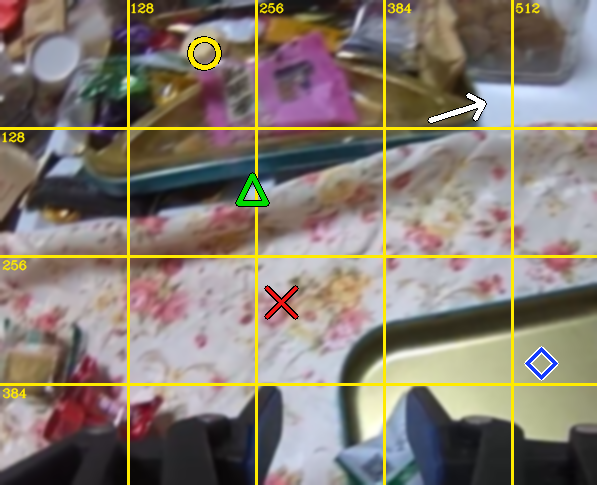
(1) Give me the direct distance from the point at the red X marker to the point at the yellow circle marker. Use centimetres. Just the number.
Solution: 19.7
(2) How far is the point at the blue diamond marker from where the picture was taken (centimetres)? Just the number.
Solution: 27.2
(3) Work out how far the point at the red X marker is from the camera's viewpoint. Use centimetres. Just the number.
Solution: 32.8
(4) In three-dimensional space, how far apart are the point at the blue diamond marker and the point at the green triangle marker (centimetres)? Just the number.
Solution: 22.7
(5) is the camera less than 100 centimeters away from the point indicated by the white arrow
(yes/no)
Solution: yes
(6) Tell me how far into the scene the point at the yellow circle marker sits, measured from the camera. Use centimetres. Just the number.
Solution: 36.7
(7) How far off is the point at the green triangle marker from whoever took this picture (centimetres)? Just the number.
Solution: 36.6
